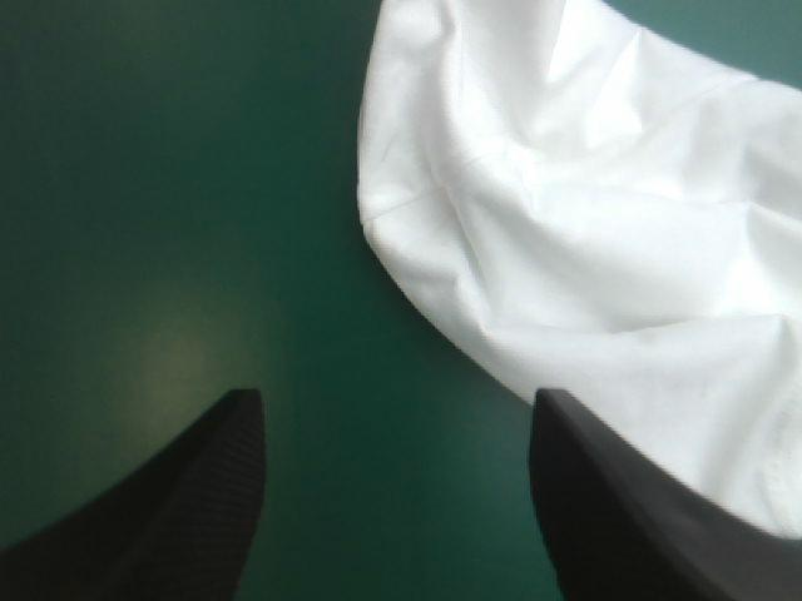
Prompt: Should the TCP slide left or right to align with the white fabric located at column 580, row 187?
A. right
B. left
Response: A

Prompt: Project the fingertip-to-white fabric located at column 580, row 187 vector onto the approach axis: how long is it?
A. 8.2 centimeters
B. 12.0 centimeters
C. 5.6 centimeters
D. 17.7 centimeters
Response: B

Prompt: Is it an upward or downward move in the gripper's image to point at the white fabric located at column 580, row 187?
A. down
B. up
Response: B

